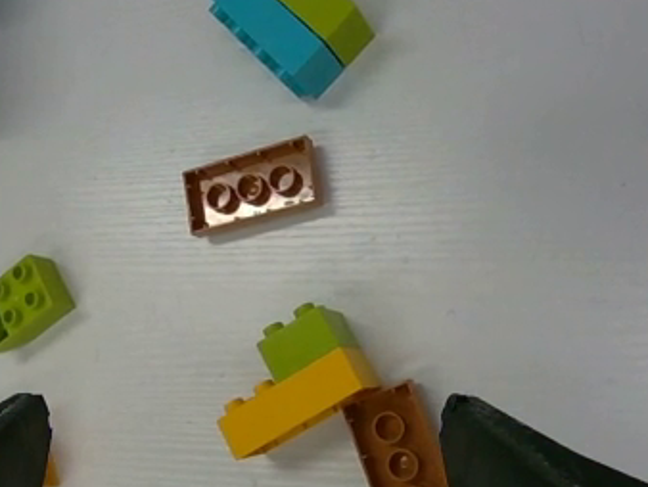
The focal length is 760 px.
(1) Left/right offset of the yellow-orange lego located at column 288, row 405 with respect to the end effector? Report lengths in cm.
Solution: 1.9 cm right
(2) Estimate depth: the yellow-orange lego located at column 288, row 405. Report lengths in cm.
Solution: ~30.7 cm
